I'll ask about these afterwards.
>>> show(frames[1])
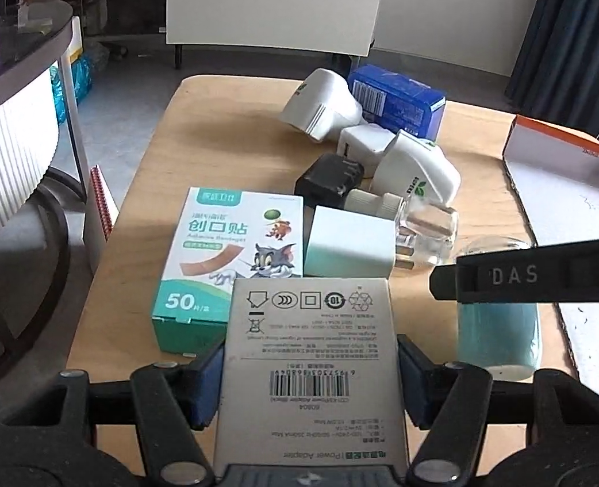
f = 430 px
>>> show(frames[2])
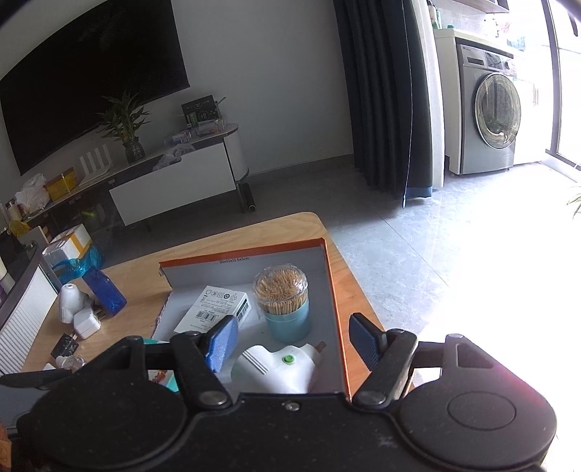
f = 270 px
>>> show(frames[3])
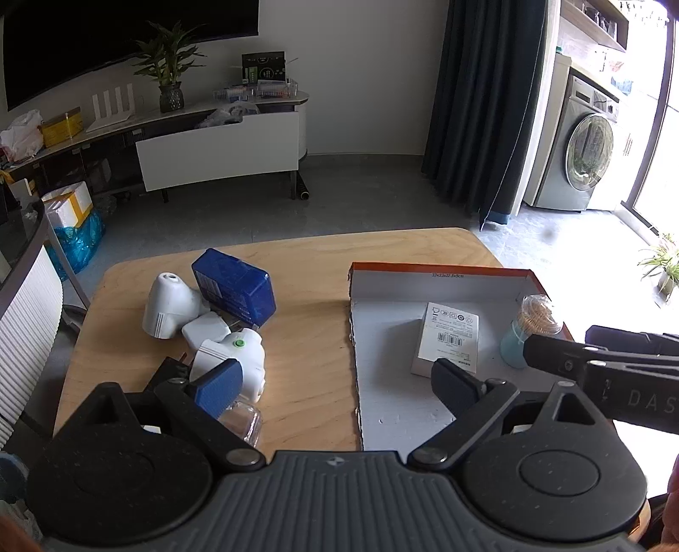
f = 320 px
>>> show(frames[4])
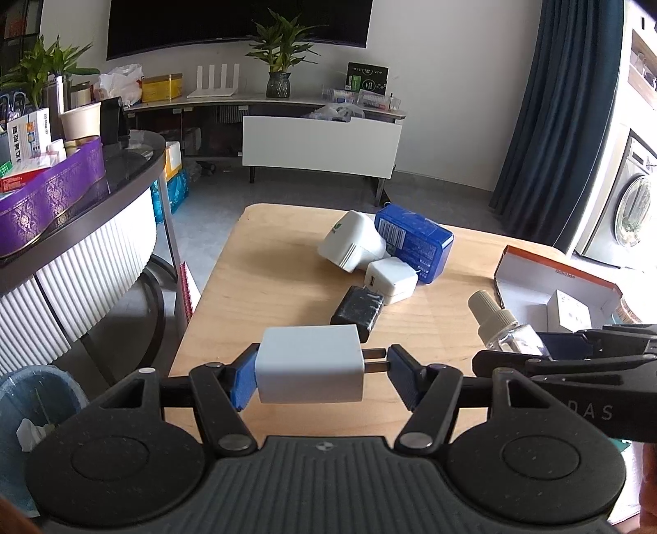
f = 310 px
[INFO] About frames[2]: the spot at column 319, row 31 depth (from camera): 113.1 cm
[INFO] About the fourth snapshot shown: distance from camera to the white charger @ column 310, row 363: 12.8 cm
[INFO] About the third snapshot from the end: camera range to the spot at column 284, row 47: 117.4 cm
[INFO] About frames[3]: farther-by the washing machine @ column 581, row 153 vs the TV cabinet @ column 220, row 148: 27.5 cm
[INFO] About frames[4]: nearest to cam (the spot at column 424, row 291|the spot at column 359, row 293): the spot at column 359, row 293
